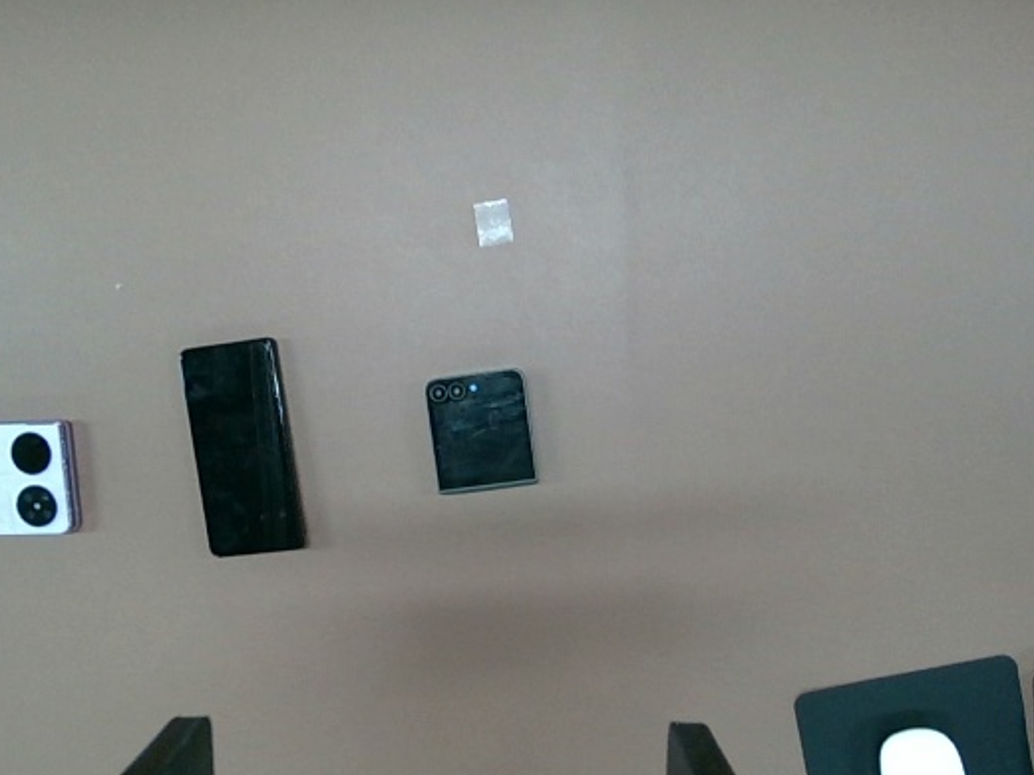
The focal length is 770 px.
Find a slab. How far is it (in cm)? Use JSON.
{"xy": [241, 450], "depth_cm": 56.4}
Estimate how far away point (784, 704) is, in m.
0.570
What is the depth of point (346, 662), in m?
0.588
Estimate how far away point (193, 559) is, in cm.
58.7
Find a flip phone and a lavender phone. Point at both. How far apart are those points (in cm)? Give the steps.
Flip phone: pixel (482, 432), depth ~ 55.5 cm
Lavender phone: pixel (22, 477), depth ~ 57.2 cm
Gap in the image plane ~ 34.5 cm
Depth gap = 57.2 - 55.5 = 1.7 cm
Straight-line distance = sqrt(gap in the image plane**2 + depth gap**2) = sqrt(34.5**2 + 1.7**2) = 34.5 cm
